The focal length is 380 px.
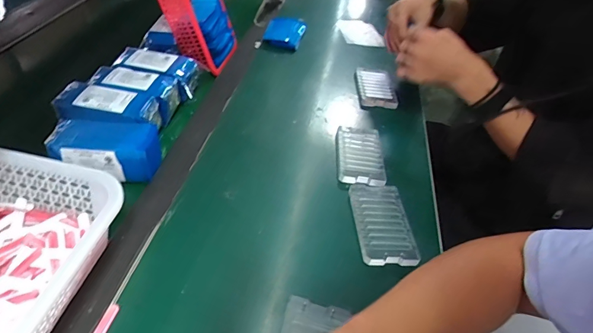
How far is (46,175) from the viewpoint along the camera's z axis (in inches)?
16.47

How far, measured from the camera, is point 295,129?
0.647 metres

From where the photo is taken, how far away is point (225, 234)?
0.468m

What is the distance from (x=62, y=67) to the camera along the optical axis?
105.9cm

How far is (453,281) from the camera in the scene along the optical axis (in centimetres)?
35.6

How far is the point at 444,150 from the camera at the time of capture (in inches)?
26.68

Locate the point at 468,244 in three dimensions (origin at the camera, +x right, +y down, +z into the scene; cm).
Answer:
(18.4, 8.3, 41.0)

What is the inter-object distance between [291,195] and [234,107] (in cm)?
22.0

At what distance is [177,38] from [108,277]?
457 millimetres

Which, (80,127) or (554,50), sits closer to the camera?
(80,127)

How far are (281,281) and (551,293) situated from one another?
0.259 m

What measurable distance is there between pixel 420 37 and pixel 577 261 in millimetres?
393

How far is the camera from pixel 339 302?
0.413 m

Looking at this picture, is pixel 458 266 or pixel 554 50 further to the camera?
pixel 554 50

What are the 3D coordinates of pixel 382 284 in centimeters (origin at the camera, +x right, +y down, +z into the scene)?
(9.9, 13.6, 44.3)

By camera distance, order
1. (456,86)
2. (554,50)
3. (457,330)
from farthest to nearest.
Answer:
(554,50) > (456,86) > (457,330)

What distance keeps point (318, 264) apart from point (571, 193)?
0.399 m

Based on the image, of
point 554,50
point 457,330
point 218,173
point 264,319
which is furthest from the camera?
point 554,50

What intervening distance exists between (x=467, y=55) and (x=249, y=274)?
0.464m

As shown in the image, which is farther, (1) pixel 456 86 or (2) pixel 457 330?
(1) pixel 456 86

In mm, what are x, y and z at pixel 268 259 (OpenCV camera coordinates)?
(-33, 109, 452)

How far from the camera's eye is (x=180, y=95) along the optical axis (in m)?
0.646

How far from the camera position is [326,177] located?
0.564 meters
